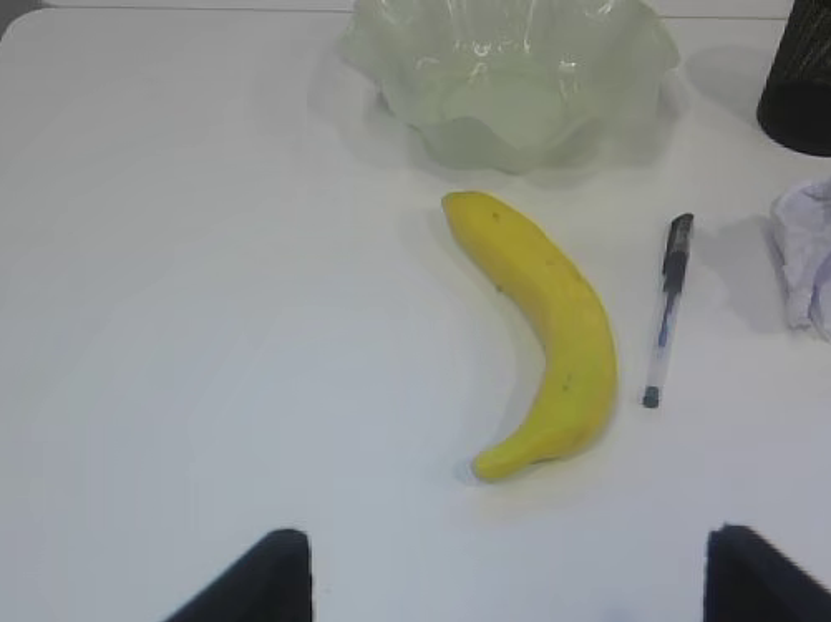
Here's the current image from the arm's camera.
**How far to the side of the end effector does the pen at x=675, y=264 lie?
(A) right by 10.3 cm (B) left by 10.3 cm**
(A)

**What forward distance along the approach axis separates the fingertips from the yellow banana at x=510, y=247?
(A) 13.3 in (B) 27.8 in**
(A)

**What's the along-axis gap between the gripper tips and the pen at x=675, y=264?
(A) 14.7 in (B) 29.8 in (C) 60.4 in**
(A)

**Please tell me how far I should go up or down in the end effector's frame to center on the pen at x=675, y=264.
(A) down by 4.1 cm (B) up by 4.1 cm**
(A)

